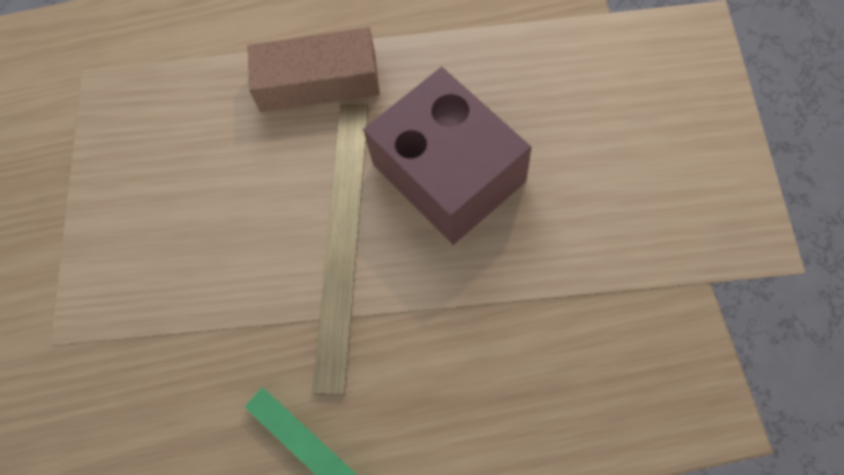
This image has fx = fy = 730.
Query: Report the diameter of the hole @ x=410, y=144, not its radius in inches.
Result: 1 inch
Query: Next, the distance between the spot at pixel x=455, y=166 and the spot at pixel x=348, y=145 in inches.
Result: 5 inches
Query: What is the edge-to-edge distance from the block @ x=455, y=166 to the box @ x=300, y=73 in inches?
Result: 2 inches
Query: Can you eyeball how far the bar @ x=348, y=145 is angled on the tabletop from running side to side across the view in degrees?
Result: 88 degrees
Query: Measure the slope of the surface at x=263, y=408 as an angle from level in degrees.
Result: 0 degrees
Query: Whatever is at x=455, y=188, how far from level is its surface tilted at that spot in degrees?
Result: 0 degrees
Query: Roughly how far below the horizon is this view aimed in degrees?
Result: 68 degrees
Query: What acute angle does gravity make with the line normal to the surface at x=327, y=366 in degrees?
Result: 0 degrees
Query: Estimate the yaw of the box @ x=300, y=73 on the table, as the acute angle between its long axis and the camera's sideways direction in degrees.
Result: 7 degrees
